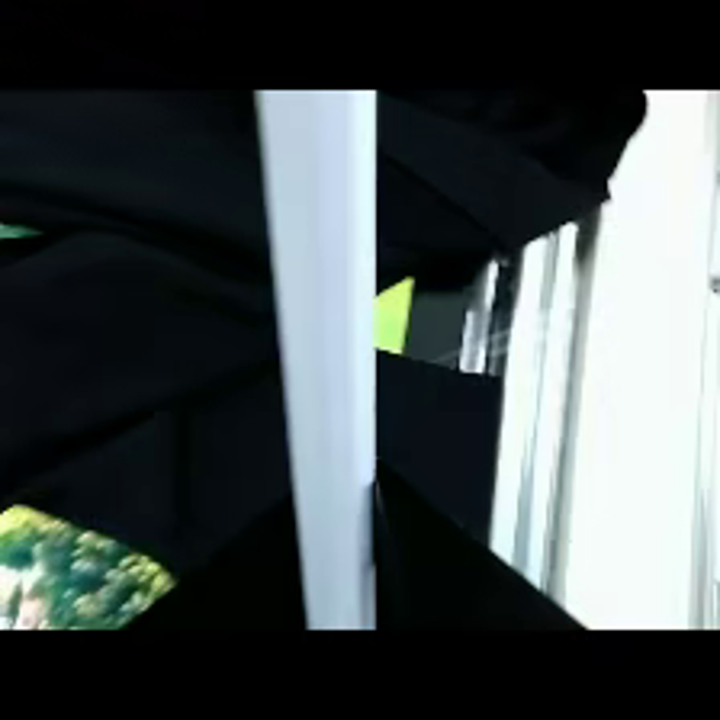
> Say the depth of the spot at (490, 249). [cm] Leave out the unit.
42.4
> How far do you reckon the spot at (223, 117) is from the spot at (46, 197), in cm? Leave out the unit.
9.4
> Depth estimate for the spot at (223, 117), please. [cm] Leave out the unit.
38.5
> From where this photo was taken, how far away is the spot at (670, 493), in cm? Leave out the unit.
42.6
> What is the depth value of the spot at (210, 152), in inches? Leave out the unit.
15.0
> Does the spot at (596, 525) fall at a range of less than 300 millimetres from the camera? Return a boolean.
False
